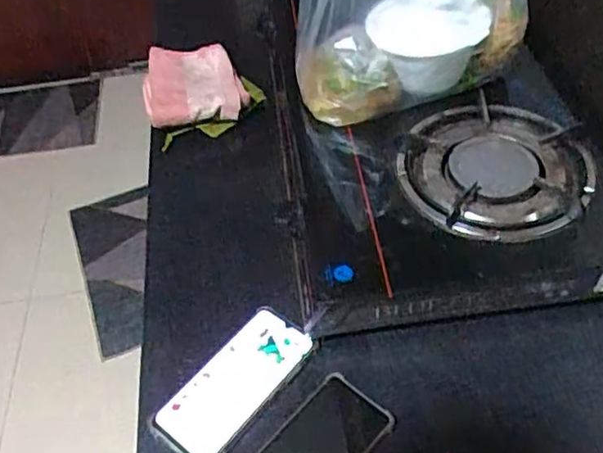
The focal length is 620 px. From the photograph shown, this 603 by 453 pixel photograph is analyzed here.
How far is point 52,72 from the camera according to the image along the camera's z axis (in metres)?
2.629

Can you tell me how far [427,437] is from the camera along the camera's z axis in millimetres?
592

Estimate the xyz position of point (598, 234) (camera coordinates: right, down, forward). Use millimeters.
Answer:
(286, 8, 589)

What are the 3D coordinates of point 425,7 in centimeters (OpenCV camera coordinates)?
(14.6, -25.8, 72.8)

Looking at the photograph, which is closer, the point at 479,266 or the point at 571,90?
the point at 479,266

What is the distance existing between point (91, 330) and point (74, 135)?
894 millimetres

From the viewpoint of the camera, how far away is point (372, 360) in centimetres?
62.0

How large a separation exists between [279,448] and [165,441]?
10.5cm

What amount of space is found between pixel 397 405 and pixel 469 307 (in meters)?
0.120

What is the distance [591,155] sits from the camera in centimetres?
65.5

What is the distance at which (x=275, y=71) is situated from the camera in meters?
0.958

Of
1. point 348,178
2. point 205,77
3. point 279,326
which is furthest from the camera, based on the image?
point 205,77

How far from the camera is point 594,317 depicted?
62.3 centimetres

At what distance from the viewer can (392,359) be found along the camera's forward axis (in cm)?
62.1

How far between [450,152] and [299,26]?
0.227 m

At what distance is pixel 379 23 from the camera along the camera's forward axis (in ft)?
2.460

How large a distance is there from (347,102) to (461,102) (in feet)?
0.461

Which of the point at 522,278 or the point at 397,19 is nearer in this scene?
the point at 522,278

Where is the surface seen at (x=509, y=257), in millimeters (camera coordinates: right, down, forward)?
(196, 29, 579)

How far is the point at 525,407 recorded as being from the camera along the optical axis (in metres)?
0.600

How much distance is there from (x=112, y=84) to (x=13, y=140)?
0.474 m

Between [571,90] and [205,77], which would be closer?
[571,90]

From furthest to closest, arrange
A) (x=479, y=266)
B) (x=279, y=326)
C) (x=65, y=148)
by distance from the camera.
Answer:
1. (x=65, y=148)
2. (x=279, y=326)
3. (x=479, y=266)
